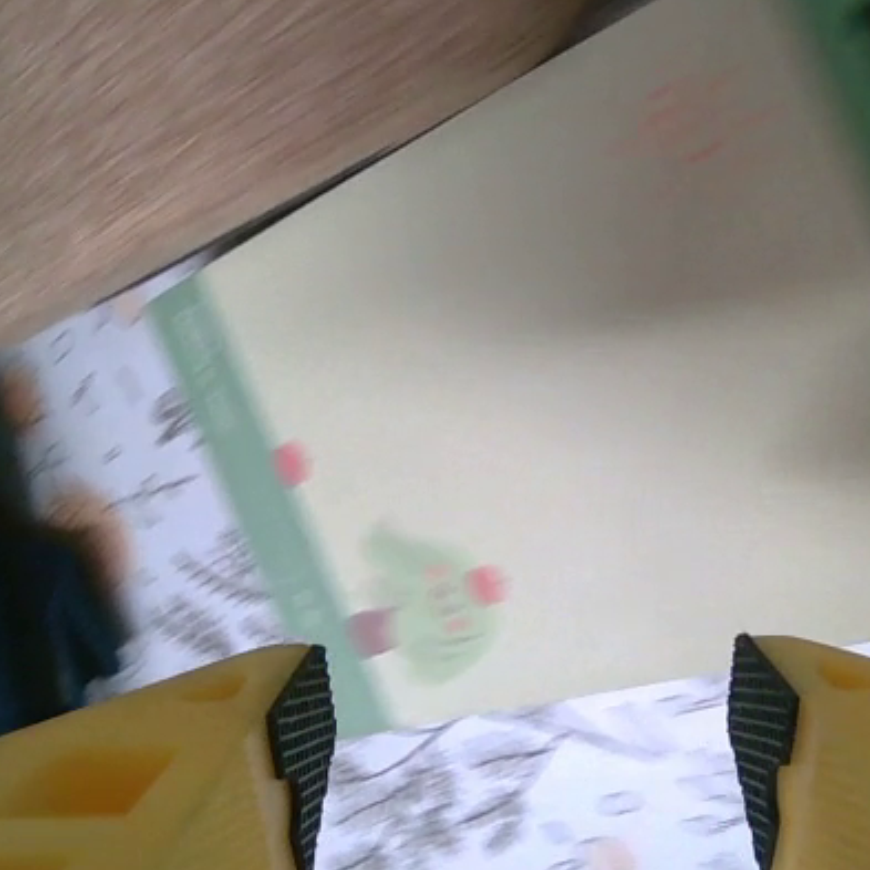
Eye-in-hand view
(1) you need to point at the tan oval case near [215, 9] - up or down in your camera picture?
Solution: up
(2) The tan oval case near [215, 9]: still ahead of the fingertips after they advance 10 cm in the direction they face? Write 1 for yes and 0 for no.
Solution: 0
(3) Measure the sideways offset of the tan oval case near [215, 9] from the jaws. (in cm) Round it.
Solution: left 4
